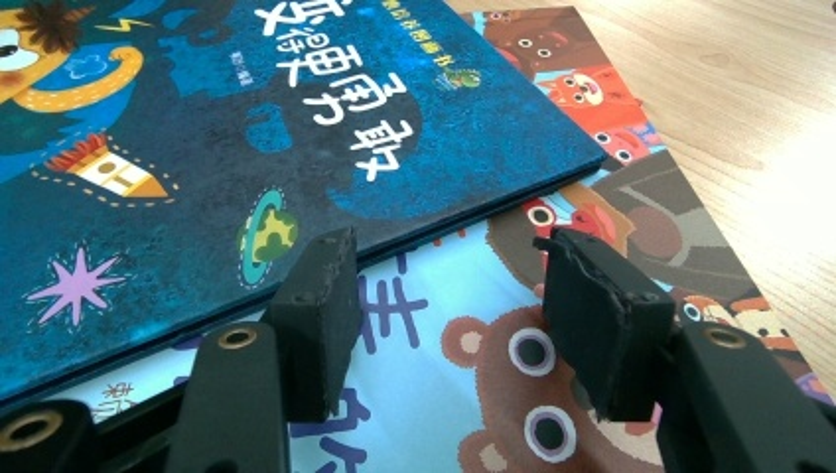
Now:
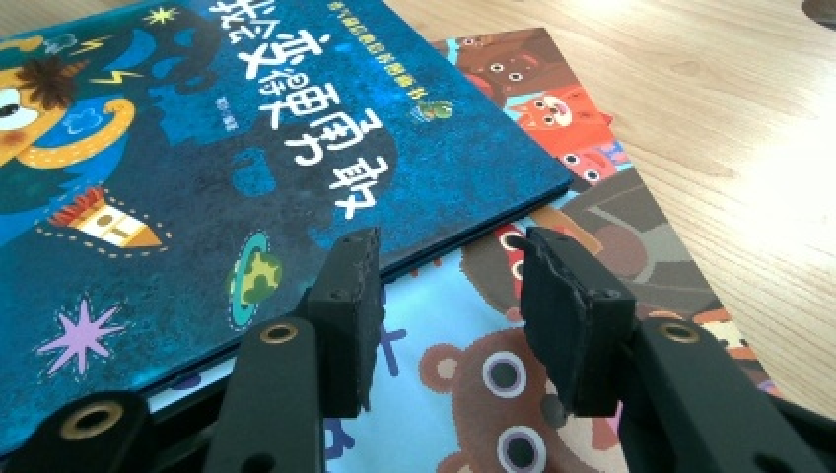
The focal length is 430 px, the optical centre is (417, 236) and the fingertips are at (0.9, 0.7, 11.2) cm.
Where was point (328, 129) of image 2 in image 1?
[349, 90]
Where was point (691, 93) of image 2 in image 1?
[720, 85]
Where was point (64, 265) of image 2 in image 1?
[60, 211]
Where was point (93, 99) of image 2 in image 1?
[98, 45]
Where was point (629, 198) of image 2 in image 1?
[663, 180]
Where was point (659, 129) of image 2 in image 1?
[687, 117]
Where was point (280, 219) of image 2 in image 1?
[297, 177]
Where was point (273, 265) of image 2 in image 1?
[288, 223]
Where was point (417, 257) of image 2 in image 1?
[441, 225]
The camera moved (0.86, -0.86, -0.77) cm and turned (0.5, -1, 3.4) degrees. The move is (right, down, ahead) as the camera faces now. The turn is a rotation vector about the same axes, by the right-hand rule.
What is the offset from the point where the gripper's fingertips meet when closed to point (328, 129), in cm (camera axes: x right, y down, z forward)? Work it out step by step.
In image 1: (349, 90)
Lens distortion: small
Corrected for the turn = (349, 90) rotated by (-0.5, 1, -3.4) degrees = (348, 99)
Disparity in y = 99 - 129 = -30 px
Pixels from centre = 99 - 236 = -137 px
Depth = (focal length * move down - pixels from centre * move ahead) / disparity = (430 * (-0.86) - (-137) * (-0.77)) / (-30) = (-369.8 - 105.49) / (-30) = -475.29 / (-30) = 15.8 cm
Right of the camera = (x - centre x) * depth / focal length = (328 - 417) * 15.8 / 430 = -3.3 cm
Down from the camera = (y - centre y) * depth / focal length = (129 - 236) * 15.8 / 430 = -3.9 cm
From the fingertips = (right, down, depth) - fingertips = (-3.3, -3.9, 15.8) - (0.9, 0.7, 11.2) = (-4.2, -4.6, 4.6) cm
Is that point where the fingertips would close? no
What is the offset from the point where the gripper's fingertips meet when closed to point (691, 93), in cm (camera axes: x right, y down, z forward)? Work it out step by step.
In image 1: (720, 85)
Lens distortion: small
Corrected for the turn = (720, 85) rotated by (-0.5, 1, -3.4) degrees = (721, 69)
Disparity in x = 721 - 691 = 30 px
Pixels from centre = 721 - 417 = 304 px
Depth = (focal length * move right - pixels from centre * move ahead) / disparity = (430 * 0.86 - 304 * (-0.77)) / 30 = (369.8 - (-234.08)) / 30 = 603.88 / 30 = 20.1 cm
Right of the camera = (x - centre x) * depth / focal length = (691 - 417) * 20.1 / 430 = 12.8 cm
Down from the camera = (y - centre y) * depth / focal length = (93 - 236) * 20.1 / 430 = -6.7 cm
From the fingertips = (right, down, depth) - fingertips = (12.8, -6.7, 20.1) - (0.9, 0.7, 11.2) = (11.9, -7.4, 8.9) cm
Is that point where the fingertips would close? no
